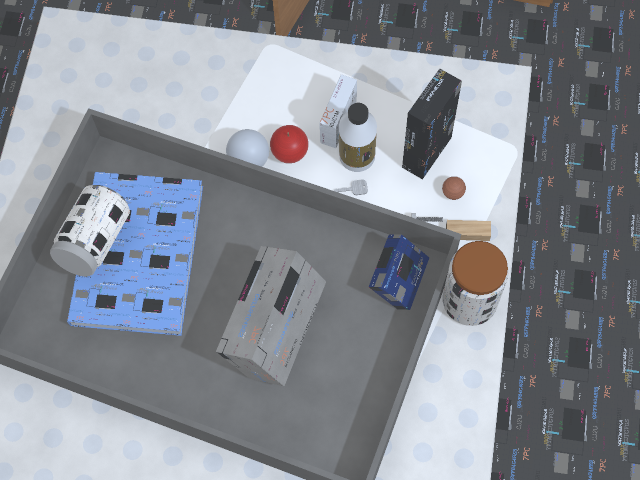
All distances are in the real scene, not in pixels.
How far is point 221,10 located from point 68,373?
4.937 ft

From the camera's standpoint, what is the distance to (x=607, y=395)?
2602 mm

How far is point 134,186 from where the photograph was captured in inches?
71.12

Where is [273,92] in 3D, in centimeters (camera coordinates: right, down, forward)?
(-7.5, -23.7, 189.2)

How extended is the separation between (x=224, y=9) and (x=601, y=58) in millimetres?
956

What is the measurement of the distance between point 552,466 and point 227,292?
3.586 feet

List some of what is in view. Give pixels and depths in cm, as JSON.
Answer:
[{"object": "box", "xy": [399, 272], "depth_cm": 171.3}]

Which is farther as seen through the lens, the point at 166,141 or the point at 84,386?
the point at 166,141

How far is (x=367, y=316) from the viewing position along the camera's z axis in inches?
68.61

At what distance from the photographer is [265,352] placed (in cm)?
162.8

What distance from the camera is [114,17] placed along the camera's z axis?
1.952m

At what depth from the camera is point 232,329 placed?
164.5 centimetres

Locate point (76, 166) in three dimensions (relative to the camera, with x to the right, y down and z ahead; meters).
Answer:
(-0.375, -0.113, 1.812)

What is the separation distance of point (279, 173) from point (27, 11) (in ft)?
4.958

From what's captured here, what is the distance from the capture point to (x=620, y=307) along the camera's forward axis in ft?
8.788

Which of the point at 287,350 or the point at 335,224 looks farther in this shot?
the point at 335,224

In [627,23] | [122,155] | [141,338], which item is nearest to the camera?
[141,338]

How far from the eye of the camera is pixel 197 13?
9.835 ft
